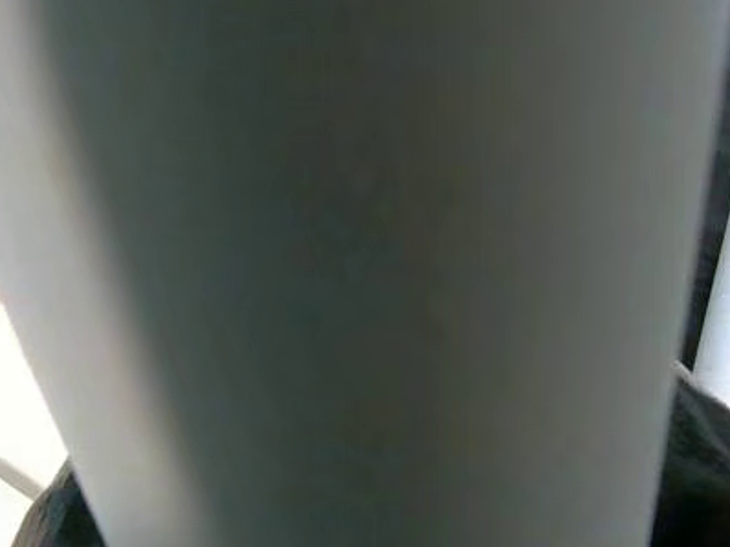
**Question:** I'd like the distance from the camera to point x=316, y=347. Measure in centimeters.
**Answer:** 5.0 centimetres

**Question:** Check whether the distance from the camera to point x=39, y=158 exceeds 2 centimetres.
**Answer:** Yep

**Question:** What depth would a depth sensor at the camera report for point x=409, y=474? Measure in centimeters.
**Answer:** 5.6 centimetres

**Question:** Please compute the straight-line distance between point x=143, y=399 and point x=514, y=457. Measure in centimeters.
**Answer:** 2.8 centimetres

